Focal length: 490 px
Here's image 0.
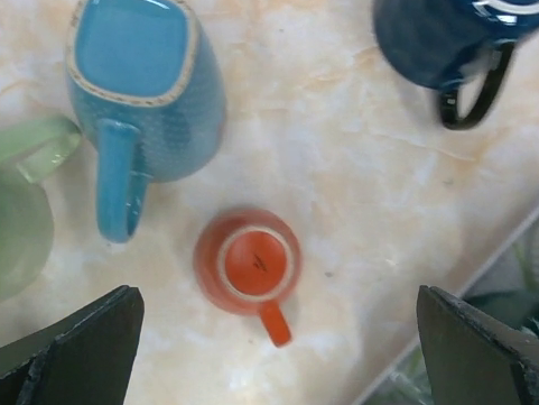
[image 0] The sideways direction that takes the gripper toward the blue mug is left.
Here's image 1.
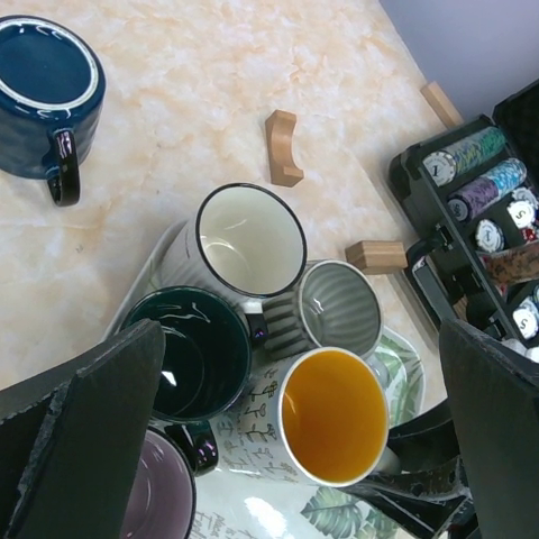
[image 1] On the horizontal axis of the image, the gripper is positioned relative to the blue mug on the right.
